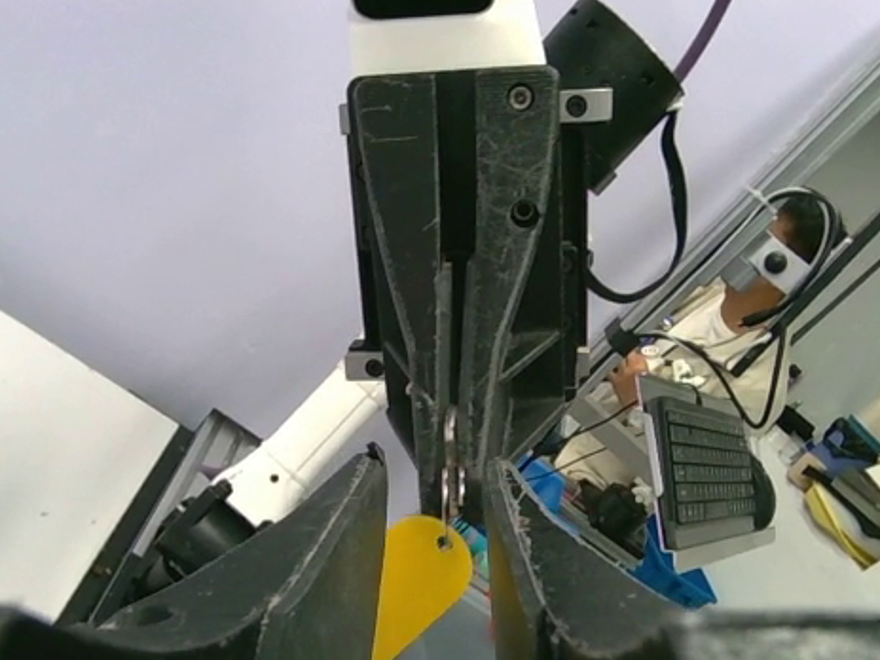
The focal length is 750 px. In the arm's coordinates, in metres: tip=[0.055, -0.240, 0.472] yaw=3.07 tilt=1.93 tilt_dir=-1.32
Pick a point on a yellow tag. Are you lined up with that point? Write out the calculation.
Yellow tag: pixel (425, 577)
Spot straight below the gripper: below the picture
Offset right in the picture ≈ 0.018 m
Offset up in the picture ≈ 0.003 m
Picture right, in the arm's axes = (cos(yaw), sin(yaw)) = (cos(3.07), sin(3.07)) = (-0.997, 0.072)
Picture up, in the arm's axes = (-sin(yaw), cos(yaw)) = (-0.072, -0.997)
Move = offset right × picture right + offset up × picture up = 0.018 × (-0.997, 0.072) + 0.003 × (-0.072, -0.997) = (-0.018, -0.002) m
Goal = tip + move = (0.055, -0.240) + (-0.018, -0.002) = (0.037, -0.242) m
Distance to move = √((-0.018)² + (-0.002)²) = 0.018 m
Lined up (within 0.02 m)? 0.018 < 0.02, so yes
